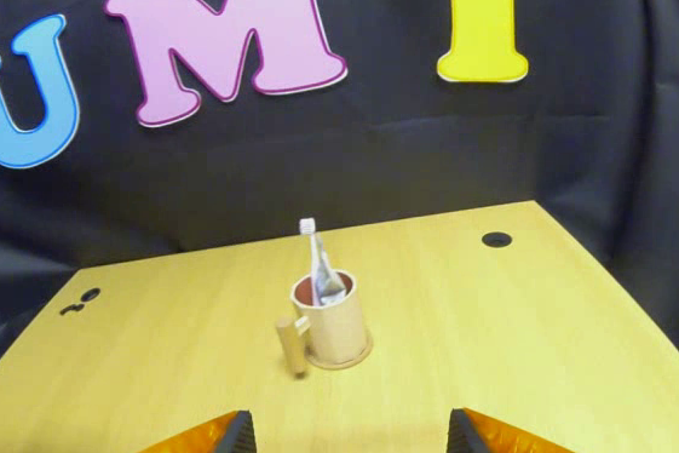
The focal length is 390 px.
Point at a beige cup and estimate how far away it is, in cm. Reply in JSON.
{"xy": [323, 338], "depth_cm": 44.3}
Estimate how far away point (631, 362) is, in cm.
34.5
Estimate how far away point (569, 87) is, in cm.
56.9
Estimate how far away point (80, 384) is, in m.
0.464
